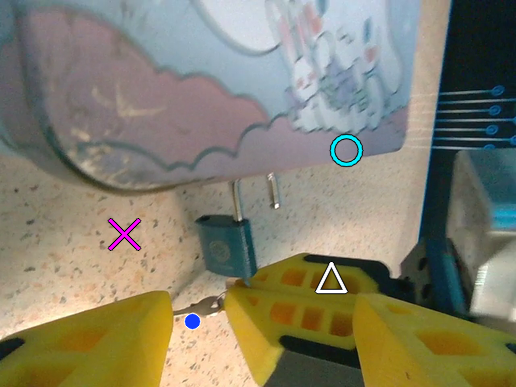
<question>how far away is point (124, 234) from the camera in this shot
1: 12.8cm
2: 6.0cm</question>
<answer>1: 12.8cm</answer>
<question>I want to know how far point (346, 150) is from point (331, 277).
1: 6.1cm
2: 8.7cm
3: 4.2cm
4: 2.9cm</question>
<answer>1: 6.1cm</answer>
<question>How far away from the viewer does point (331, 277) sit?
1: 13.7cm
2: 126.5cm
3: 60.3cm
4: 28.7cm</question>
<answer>1: 13.7cm</answer>
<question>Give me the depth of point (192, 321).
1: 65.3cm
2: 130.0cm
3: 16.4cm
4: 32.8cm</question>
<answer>3: 16.4cm</answer>
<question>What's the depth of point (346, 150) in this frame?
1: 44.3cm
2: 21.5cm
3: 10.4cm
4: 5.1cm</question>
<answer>3: 10.4cm</answer>
